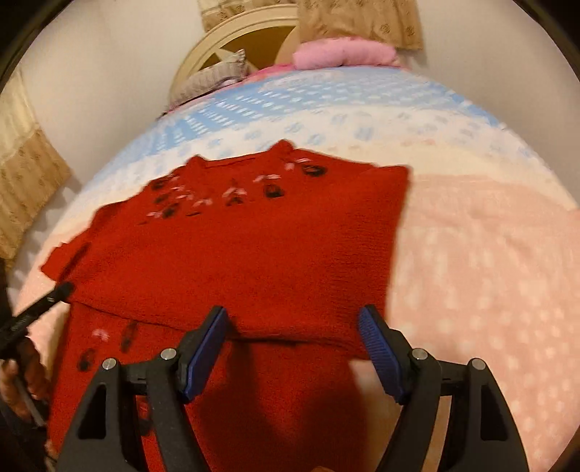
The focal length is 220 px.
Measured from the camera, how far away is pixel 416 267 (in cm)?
12.9

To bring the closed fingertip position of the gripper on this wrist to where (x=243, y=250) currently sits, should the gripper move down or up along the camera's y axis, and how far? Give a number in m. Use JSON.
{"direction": "up", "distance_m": 0.037}

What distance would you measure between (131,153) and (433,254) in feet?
3.201

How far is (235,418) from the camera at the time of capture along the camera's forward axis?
0.299 ft

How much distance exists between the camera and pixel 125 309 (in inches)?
5.85

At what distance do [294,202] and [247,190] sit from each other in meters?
0.060

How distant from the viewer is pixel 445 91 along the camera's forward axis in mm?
395

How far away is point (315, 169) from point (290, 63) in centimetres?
147.5

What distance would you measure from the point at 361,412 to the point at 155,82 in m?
2.335

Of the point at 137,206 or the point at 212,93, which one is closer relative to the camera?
the point at 137,206

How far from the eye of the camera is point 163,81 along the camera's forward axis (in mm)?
1275

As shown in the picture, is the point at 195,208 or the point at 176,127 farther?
the point at 176,127

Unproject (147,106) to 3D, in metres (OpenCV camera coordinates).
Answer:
(-1.382, -1.373, 1.457)

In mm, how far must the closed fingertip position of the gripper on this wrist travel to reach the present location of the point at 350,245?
56

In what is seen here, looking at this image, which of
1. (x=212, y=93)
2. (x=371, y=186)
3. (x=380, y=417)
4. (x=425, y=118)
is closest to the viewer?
(x=380, y=417)

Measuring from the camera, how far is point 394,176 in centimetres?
17.6

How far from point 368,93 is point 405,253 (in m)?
0.456

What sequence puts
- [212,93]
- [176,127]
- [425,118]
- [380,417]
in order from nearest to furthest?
1. [380,417]
2. [425,118]
3. [176,127]
4. [212,93]

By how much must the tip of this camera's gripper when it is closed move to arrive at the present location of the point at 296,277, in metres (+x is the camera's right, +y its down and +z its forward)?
(0.002, -0.020, 0.009)

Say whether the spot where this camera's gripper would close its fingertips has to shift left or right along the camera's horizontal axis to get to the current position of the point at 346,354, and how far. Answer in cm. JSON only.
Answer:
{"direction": "right", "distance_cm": 2.7}

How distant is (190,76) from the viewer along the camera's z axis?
4.040 feet

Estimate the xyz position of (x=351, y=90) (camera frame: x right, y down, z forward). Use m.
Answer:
(0.148, -0.395, 0.432)

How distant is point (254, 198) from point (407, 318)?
16.9cm

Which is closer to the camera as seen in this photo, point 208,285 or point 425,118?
point 208,285

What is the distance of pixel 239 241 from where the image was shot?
0.174m

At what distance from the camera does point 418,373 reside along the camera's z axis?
0.060 m

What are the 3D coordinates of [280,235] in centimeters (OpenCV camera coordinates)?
(-0.8, -1.1, 16.7)
